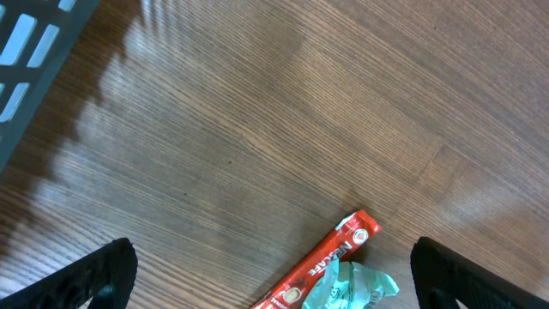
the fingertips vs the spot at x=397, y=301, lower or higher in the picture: higher
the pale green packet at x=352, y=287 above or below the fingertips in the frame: below
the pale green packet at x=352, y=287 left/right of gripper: right
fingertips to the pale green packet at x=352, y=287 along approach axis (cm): 8
